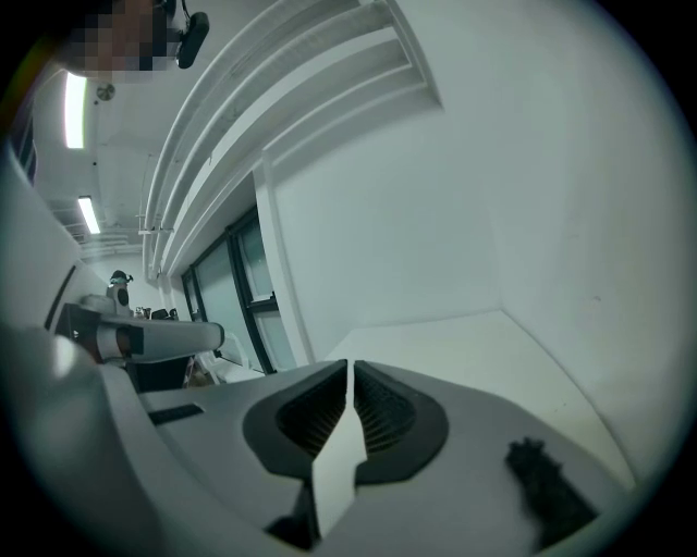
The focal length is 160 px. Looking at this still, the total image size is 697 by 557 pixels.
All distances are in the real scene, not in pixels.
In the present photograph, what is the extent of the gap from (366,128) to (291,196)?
1.592ft

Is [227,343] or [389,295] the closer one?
[389,295]

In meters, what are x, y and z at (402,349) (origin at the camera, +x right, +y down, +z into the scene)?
(0.156, 0.220, 0.462)

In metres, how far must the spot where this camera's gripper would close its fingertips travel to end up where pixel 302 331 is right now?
0.811

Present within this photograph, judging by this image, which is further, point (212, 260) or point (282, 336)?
point (212, 260)

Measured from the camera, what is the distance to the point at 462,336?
0.421 meters

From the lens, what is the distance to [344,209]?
670 millimetres

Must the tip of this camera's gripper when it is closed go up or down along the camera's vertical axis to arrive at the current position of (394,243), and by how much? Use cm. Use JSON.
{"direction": "up", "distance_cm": 18.4}

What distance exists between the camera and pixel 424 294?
1.933ft

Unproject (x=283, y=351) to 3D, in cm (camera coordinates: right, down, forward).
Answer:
(-63.7, 71.1, 142.0)

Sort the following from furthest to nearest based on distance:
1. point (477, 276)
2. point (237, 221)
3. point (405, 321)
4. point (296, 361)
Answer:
point (237, 221), point (296, 361), point (405, 321), point (477, 276)

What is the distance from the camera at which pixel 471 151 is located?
435mm

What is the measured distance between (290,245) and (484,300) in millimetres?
896

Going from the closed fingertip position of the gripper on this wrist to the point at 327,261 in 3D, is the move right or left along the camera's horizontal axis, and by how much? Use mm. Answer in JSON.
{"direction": "left", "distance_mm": 99}

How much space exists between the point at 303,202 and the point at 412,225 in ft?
1.714

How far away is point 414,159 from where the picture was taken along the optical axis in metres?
0.526

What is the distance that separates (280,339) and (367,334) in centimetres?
112.0

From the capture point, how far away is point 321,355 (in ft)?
2.737

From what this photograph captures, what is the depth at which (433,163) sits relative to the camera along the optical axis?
50.2cm

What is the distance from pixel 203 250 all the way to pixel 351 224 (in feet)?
7.641

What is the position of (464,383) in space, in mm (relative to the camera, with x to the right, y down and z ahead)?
(238, 223, 268)

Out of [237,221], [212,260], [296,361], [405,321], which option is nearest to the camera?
[405,321]

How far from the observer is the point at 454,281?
0.538 meters

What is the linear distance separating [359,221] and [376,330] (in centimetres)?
44.7

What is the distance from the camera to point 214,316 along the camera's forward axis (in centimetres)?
200.6

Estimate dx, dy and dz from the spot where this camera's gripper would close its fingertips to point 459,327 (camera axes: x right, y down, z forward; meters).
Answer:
(0.361, 0.113, 0.363)

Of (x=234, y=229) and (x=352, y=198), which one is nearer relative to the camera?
(x=352, y=198)
